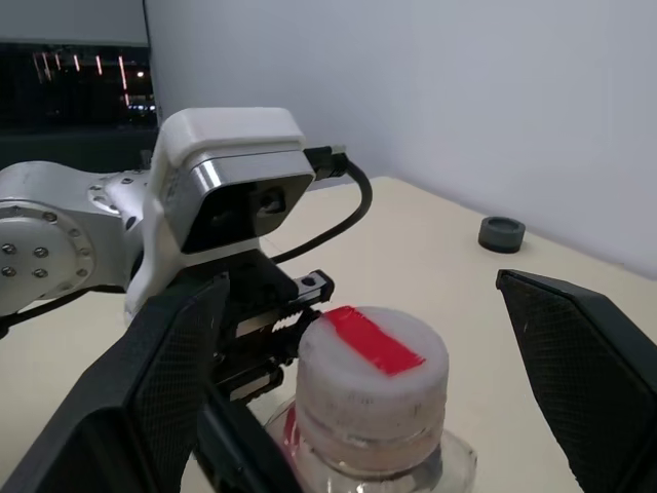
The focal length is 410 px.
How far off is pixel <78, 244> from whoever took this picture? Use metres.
0.191 m.
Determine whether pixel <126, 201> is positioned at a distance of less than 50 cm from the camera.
Yes.
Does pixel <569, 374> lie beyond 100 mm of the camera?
No.
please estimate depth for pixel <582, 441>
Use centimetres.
7.1 cm.
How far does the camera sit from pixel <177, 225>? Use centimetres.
12.7 cm.
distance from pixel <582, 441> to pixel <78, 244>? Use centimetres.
20.5 cm.
